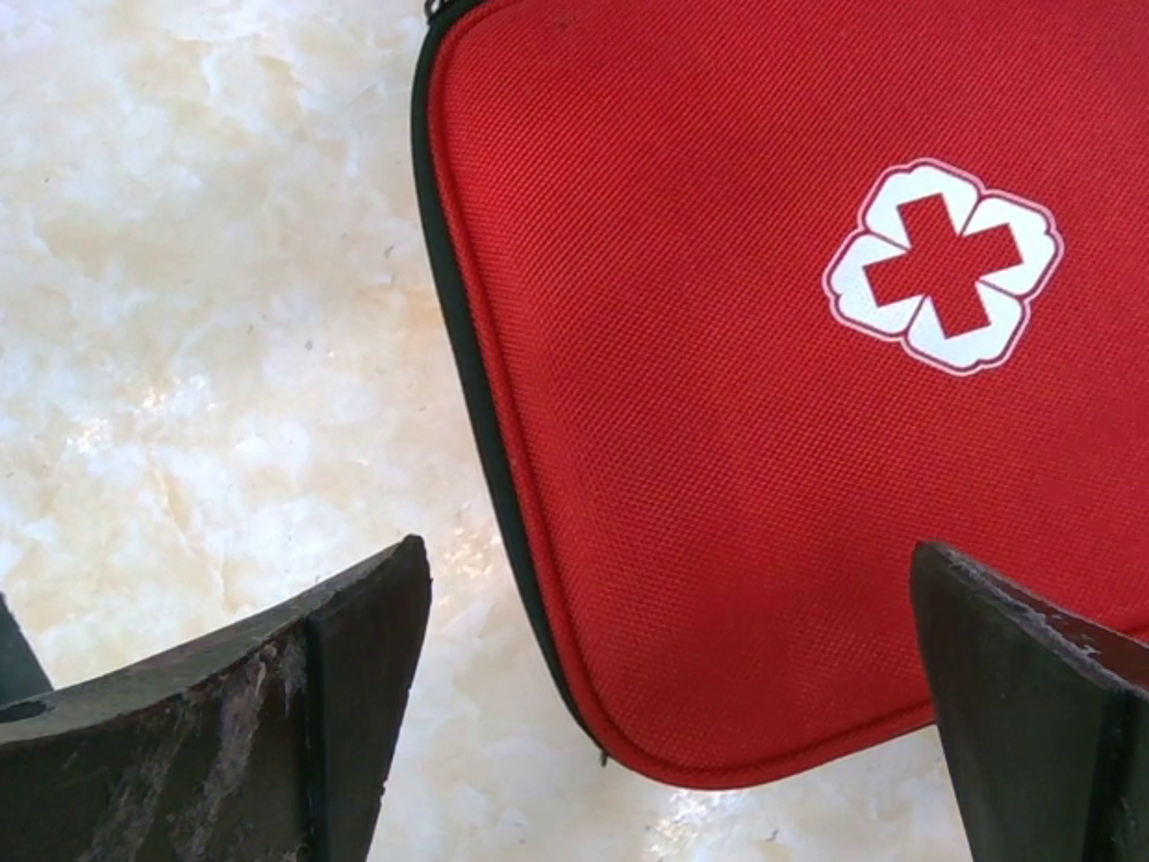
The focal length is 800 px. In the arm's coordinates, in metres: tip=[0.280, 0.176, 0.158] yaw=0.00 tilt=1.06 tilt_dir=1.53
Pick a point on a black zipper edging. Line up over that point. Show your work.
Black zipper edging: pixel (490, 436)
Spot straight below the gripper: (655, 571)
Offset right in the picture: about -0.042 m
Offset up in the picture: about 0.034 m
Picture right, in the arm's axes = (cos(yaw), sin(yaw)) = (cos(0.00), sin(0.00)) = (1.000, 0.000)
Picture up, in the arm's axes = (-sin(yaw), cos(yaw)) = (0.000, 1.000)
Move = offset right * picture right + offset up * picture up = -0.042 * (1.000, 0.000) + 0.034 * (0.000, 1.000) = (-0.042, 0.034) m
Target = tip + move = (0.280, 0.176) + (-0.042, 0.034) = (0.238, 0.210) m
Distance to move = sqrt((-0.042)^2 + 0.034^2) = 0.054 m
Lined up before the move (within 0.02 m)? 0.054 >= 0.02, so no
